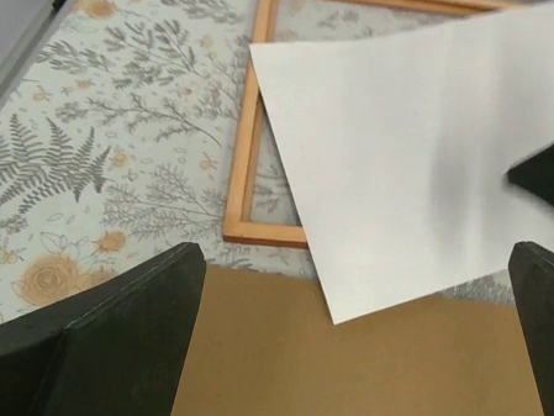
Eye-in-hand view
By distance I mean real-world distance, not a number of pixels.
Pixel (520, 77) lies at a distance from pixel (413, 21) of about 14 cm.
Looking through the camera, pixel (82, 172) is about 52 cm away.
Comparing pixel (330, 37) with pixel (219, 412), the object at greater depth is pixel (330, 37).
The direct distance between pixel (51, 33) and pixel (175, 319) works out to 54 cm.
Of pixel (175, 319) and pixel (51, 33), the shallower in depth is pixel (175, 319).
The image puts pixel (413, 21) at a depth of 61 cm.
